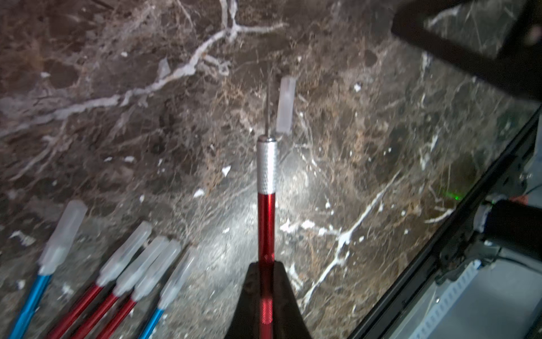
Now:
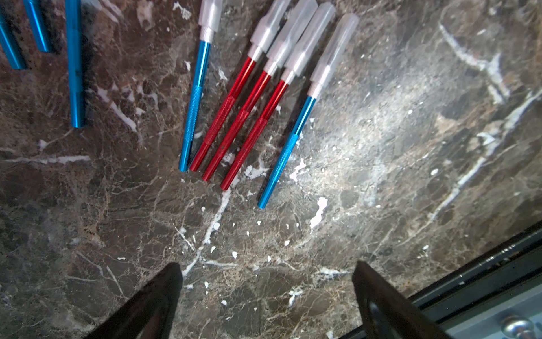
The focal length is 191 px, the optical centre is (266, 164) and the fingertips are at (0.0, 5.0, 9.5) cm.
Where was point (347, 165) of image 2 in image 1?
out of view
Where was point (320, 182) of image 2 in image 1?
out of view
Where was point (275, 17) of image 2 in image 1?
[128, 254]
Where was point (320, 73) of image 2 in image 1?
[167, 292]
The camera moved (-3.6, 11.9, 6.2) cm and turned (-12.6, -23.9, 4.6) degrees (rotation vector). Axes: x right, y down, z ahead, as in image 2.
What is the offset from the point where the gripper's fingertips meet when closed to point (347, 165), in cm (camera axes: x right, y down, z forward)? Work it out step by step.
Match in image 1: out of view, so can't triangulate
Depth by eye ~ 15.6 cm
Right of the camera = (x - centre x) * depth / focal length = (347 - 266) * 15.6 / 191 = 6.6 cm
Down from the camera = (y - centre y) * depth / focal length = (165 - 164) * 15.6 / 191 = 0.1 cm
Offset = (right, down, depth) - fingertips = (6.6, 0.1, 15.6) - (0.0, 5.0, 9.5) = (6.6, -4.9, 6.1) cm
Is that point where the fingertips would close? no
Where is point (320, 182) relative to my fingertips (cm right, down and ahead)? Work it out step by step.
Match in image 1: out of view, so can't triangulate
Depth by eye ~ 16.3 cm
Right of the camera = (x - centre x) * depth / focal length = (320 - 266) * 16.3 / 191 = 4.6 cm
Down from the camera = (y - centre y) * depth / focal length = (182 - 164) * 16.3 / 191 = 1.5 cm
Offset = (right, down, depth) - fingertips = (4.6, 1.5, 16.3) - (0.0, 5.0, 9.5) = (4.6, -3.5, 6.8) cm
Is that point where the fingertips would close? no
